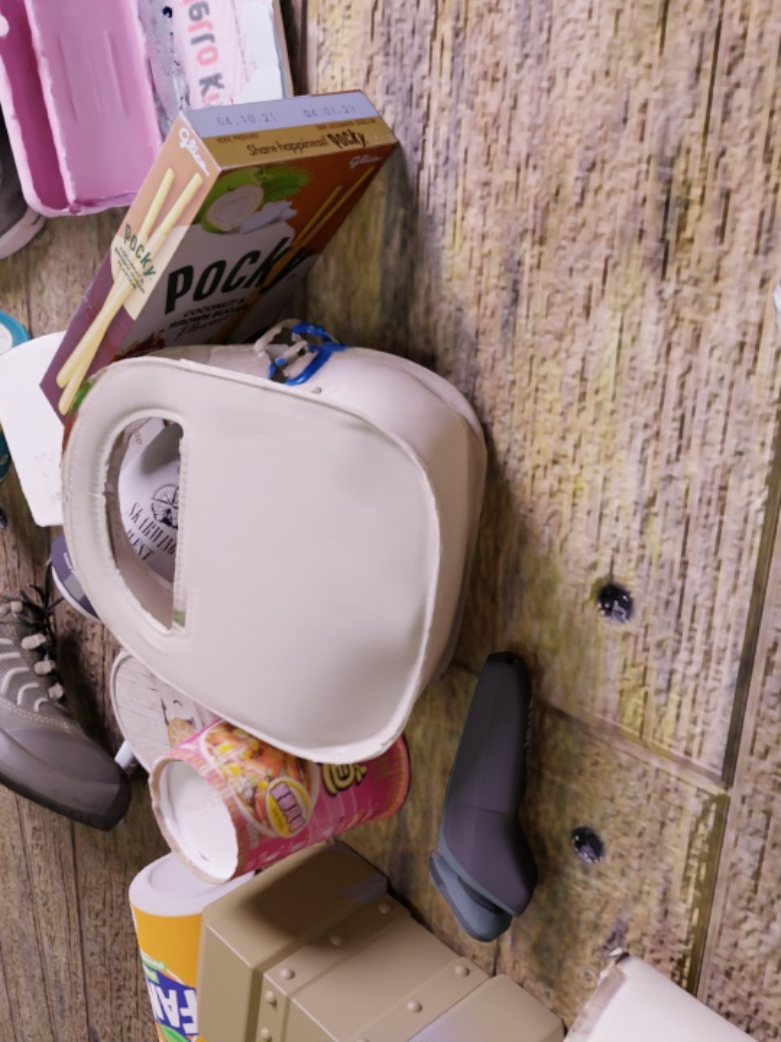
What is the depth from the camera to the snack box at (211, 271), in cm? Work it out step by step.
Edge pixels: (293, 97), (62, 423)
True size parallel to the image plane ≈ 18.5 cm
Size in the image = √((293 − 62)² + (423 − 97)²) = 400 px
Focal length ≈ 1330 px
Depth = focal length × true size / size in the image = 1330 × 18.5 / 400 = 61.5 cm
